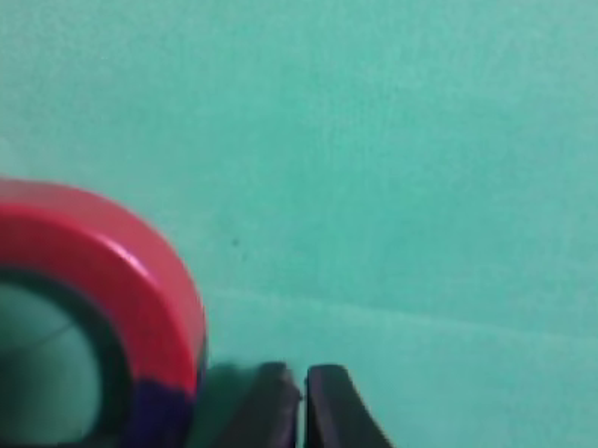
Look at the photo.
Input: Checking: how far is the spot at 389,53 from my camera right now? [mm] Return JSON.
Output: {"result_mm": 127}
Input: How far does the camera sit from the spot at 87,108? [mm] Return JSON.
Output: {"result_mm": 129}
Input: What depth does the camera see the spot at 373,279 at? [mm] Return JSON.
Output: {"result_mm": 135}
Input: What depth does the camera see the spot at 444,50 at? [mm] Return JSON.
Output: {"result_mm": 127}
